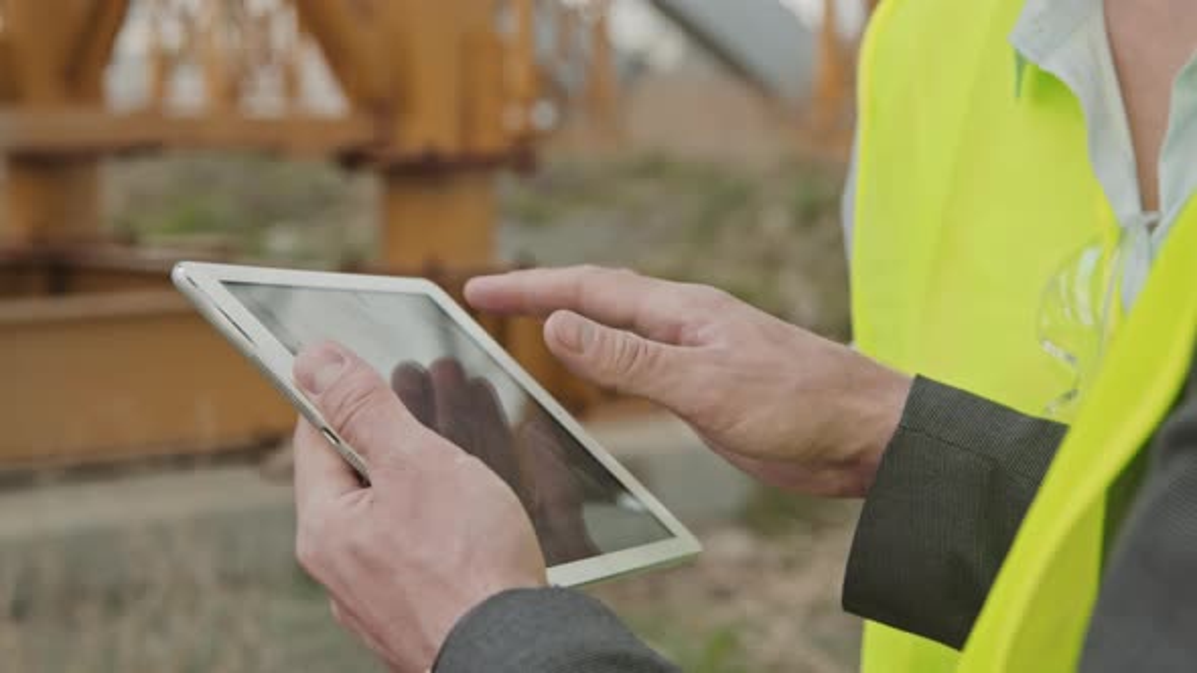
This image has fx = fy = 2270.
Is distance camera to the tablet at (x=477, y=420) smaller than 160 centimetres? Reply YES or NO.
YES

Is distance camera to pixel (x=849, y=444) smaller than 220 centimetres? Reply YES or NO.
YES

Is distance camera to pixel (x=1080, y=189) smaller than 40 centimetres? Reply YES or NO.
NO

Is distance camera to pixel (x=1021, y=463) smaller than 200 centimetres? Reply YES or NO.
YES

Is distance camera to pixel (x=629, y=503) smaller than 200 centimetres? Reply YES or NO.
YES

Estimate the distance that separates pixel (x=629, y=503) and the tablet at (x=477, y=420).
8.6 centimetres

